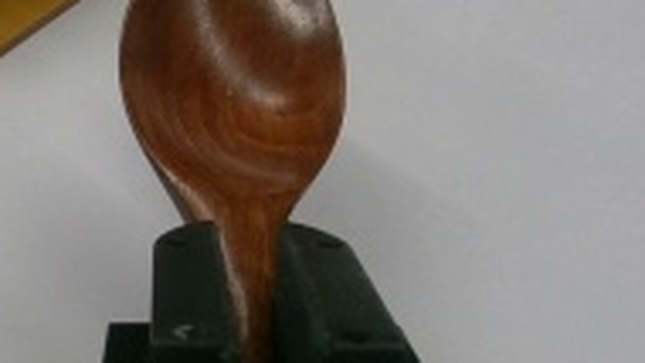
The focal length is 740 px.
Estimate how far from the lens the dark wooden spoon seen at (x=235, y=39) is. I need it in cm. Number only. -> 13.1
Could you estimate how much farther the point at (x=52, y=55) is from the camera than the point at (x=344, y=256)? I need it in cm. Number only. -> 12.5
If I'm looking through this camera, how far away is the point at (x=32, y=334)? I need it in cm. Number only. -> 16.7
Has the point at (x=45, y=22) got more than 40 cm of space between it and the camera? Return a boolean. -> False
